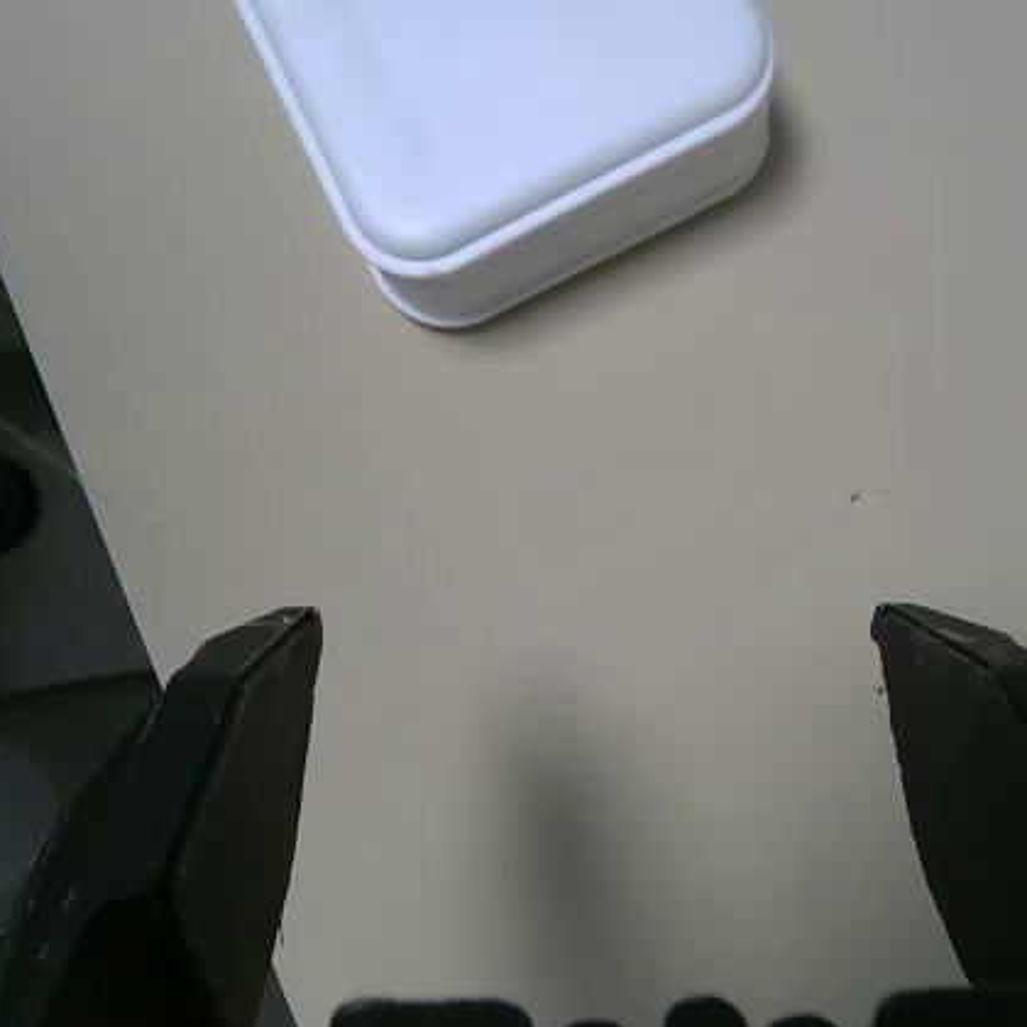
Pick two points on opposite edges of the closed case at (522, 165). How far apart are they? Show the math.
Actual size ~ 9.0 cm
Endpoints: (314, 165), (759, 165)
Apparent size = 759 - 314 = 445 px
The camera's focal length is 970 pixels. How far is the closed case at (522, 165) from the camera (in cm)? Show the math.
Depth = focal length * actual size / apparent size = 970 * 9.0 / 445 = 19.6 cm
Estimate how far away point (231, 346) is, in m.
0.20
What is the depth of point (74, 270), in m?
0.21
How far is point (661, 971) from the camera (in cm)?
16.3
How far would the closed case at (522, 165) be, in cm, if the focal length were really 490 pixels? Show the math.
Depth = focal length * actual size / apparent size = 490 * 9.0 / 445 = 9.9 cm
